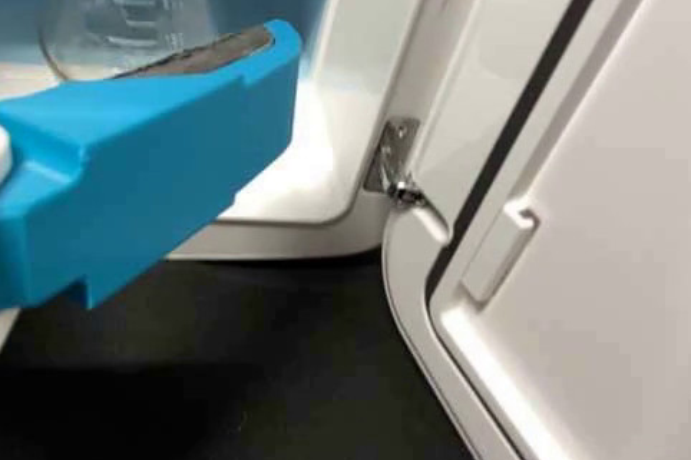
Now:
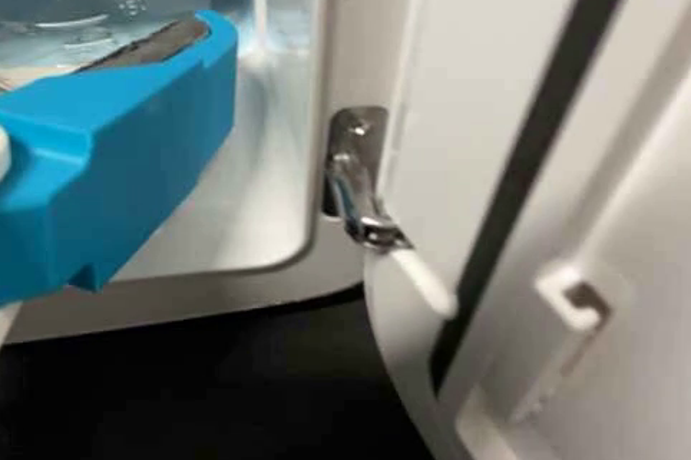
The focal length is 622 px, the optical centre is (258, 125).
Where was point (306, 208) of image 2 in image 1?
[353, 182]
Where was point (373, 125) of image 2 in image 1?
[410, 131]
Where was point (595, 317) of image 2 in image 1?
[532, 223]
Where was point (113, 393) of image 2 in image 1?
[198, 296]
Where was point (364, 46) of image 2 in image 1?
[418, 79]
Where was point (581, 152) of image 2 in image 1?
[534, 132]
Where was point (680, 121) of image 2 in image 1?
[579, 121]
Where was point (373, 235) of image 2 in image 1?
[404, 195]
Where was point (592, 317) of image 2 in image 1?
[531, 223]
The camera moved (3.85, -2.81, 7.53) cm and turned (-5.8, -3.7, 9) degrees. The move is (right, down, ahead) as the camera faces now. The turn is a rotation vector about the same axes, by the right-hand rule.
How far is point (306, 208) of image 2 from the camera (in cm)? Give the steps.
In image 1: (353, 182)
Lens distortion: small
Corrected for the turn = (353, 182) rotated by (5.8, 3.7, -9) degrees = (397, 101)
Parallax in y = 101 - 208 = -107 px
Pixels from centre = 101 - 125 = -24 px
Depth = (focal length * move down - pixels from centre * move ahead) / parallax = (622 * (-2.81) - (-24) * 7.53) / (-107) = (-1747.82 - (-180.72)) / (-107) = -1567.1 / (-107) = 14.6 cm
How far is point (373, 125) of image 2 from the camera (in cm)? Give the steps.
In image 1: (410, 131)
Lens distortion: small
Corrected for the turn = (410, 131) rotated by (5.8, 3.7, -9) degrees = (448, 40)
Parallax in y = 40 - 125 = -85 px
Pixels from centre = 40 - 125 = -85 px
Depth = (focal length * move down - pixels from centre * move ahead) / parallax = (622 * (-2.81) - (-85) * 7.53) / (-85) = (-1747.82 - (-640.05)) / (-85) = -1107.77 / (-85) = 13.0 cm
